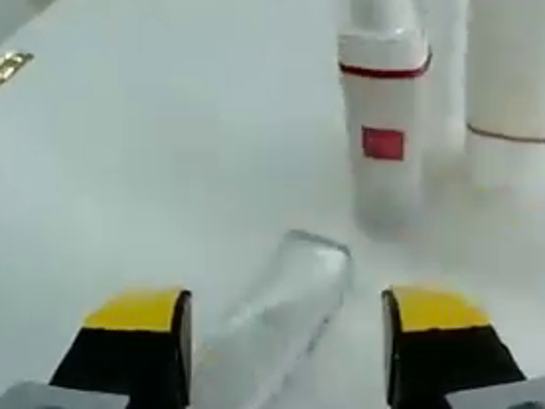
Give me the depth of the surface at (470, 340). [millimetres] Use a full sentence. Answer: Looking through the camera, the surface at (470, 340) is about 84mm away.
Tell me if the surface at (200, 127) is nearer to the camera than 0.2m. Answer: Nope
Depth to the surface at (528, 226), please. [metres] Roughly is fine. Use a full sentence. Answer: Measured from the camera, the surface at (528, 226) is 0.16m away.
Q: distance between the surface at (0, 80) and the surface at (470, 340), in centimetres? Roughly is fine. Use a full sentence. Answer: The surface at (0, 80) and the surface at (470, 340) sit about 46cm from each other.
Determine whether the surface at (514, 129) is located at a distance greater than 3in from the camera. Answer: Yep
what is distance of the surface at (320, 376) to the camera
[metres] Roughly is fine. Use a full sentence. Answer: Relative to the camera, the surface at (320, 376) sits at a depth of 0.14m.
